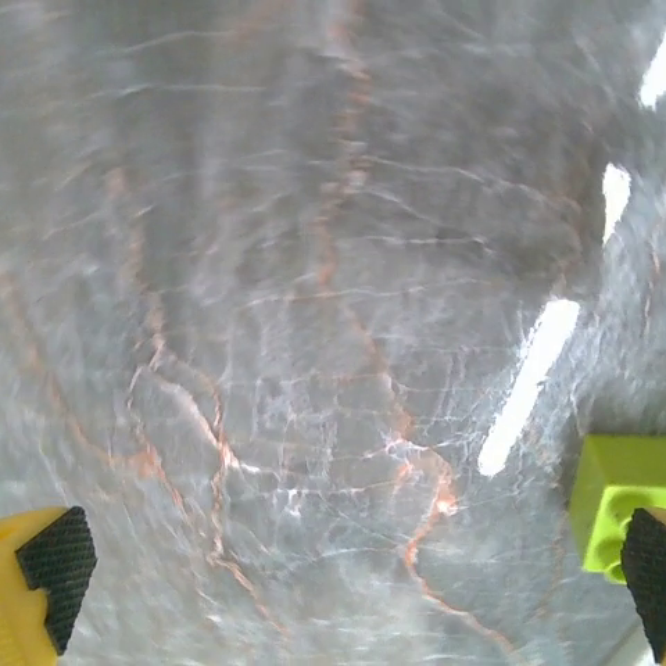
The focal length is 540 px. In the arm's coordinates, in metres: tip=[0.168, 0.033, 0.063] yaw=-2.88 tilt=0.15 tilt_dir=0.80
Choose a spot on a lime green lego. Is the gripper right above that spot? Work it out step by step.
Lime green lego: pixel (625, 472)
Going straight down, the gripper lands at: (384, 358)
Offset right in the picture ≈ 0.061 m
Offset up in the picture ≈ -0.020 m
Picture right, in the arm's axes = (cos(yaw), sin(yaw)) = (cos(-2.88), sin(-2.88)) = (-0.966, -0.259)
Picture up, in the arm's axes = (-sin(yaw), cos(yaw)) = (0.259, -0.966)
Move = offset right * picture right + offset up * picture up = 0.061 * (-0.966, -0.259) + (-0.020) * (0.259, -0.966) = (-0.064, 0.004) m
New position = tip + move = (0.168, 0.033) + (-0.064, 0.004) = (0.104, 0.037) m
Length of the move = sqrt((-0.064)^2 + 0.004^2) = 0.064 m
Lined up (within 0.02 m)? 0.064 >= 0.02, so no
